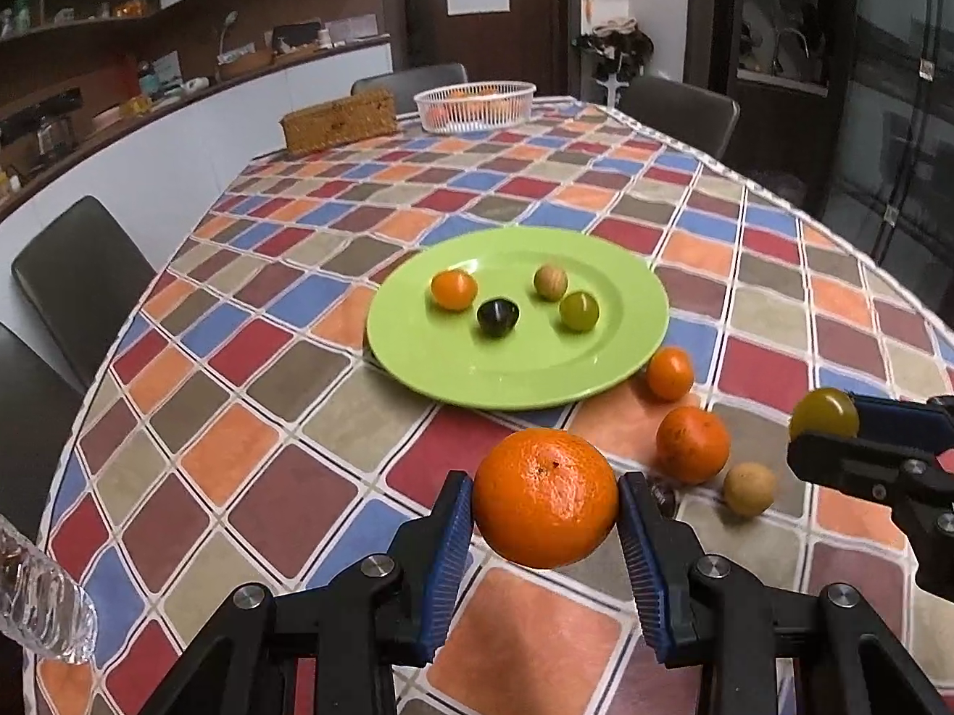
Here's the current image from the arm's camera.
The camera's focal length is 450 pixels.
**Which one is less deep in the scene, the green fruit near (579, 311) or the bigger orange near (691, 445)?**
Should be the bigger orange.

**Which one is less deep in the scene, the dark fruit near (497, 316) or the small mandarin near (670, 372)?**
Should be the small mandarin.

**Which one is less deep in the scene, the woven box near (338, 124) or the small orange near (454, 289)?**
Should be the small orange.

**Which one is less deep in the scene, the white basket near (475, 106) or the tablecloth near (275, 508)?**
Should be the tablecloth.

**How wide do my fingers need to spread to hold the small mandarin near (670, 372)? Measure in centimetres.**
About 3.2 centimetres across.

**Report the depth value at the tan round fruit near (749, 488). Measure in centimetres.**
Close to 19.9 centimetres.

